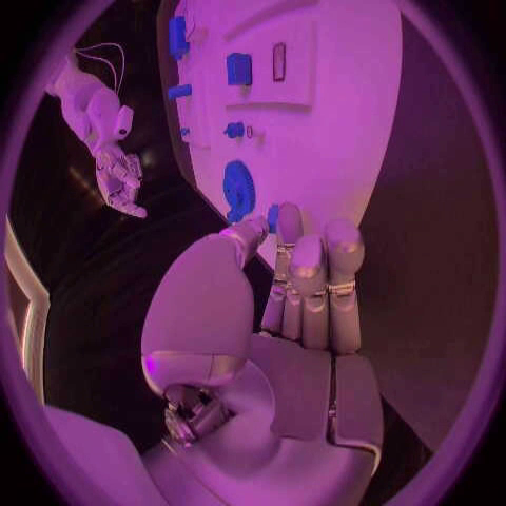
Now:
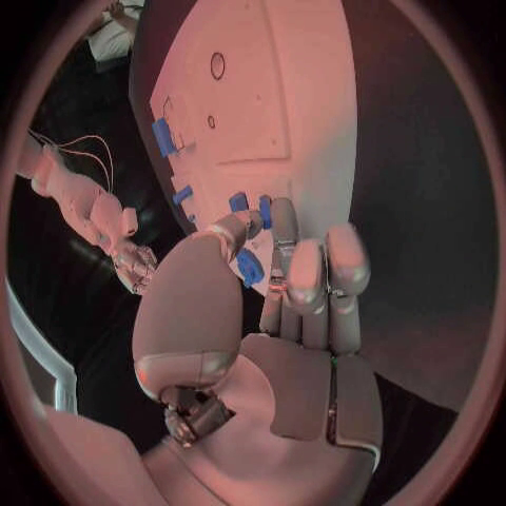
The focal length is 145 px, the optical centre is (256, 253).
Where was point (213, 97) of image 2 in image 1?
out of view
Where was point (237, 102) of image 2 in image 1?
out of view
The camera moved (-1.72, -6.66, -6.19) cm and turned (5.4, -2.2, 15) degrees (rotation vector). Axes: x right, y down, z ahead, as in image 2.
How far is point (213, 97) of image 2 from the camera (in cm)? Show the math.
Match in image 1: out of view, so can't triangulate
Depth by eye ≈ 11.6 cm
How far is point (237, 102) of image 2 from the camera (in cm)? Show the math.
Match in image 1: out of view, so can't triangulate
Depth by eye ≈ 10.7 cm
